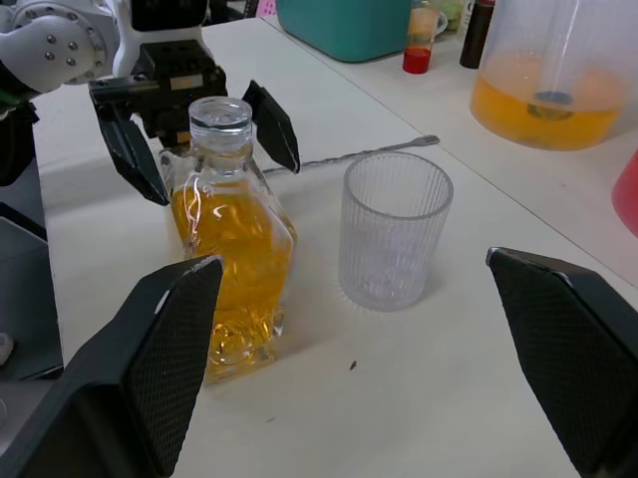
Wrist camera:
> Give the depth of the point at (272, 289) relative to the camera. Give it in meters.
0.215m.
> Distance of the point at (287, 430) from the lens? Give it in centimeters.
22.6cm.
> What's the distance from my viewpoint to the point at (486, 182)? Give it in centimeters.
39.5cm.
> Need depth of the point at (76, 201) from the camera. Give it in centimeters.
35.7cm.
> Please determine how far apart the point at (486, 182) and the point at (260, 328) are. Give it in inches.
11.1in.
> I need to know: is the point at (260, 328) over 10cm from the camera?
Yes.
